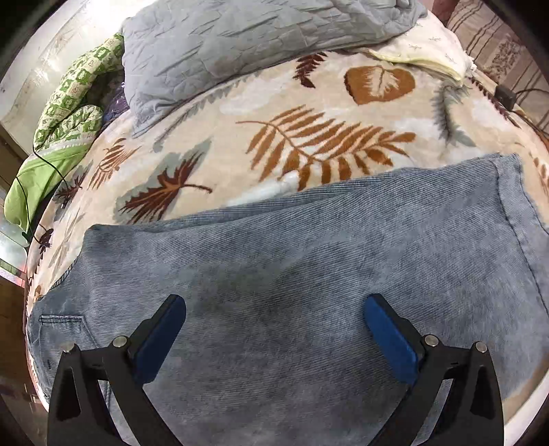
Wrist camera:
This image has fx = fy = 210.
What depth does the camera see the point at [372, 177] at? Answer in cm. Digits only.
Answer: 11.5
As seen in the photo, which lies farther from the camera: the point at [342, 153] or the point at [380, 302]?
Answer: point at [342, 153]
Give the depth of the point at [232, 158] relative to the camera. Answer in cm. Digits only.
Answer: 19.8
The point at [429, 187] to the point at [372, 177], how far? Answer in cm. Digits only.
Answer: 3.8
